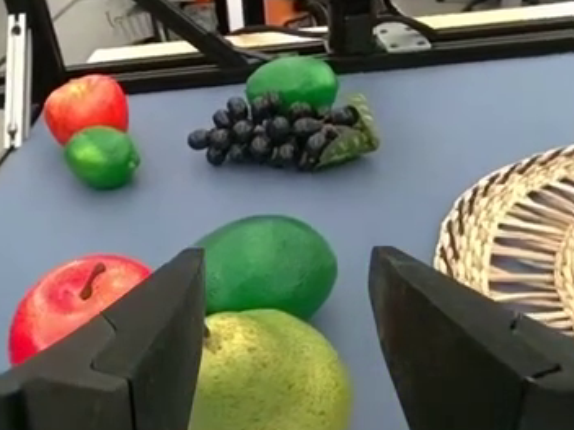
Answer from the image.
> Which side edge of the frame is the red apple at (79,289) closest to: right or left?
left
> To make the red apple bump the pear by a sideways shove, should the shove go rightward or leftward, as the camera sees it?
rightward
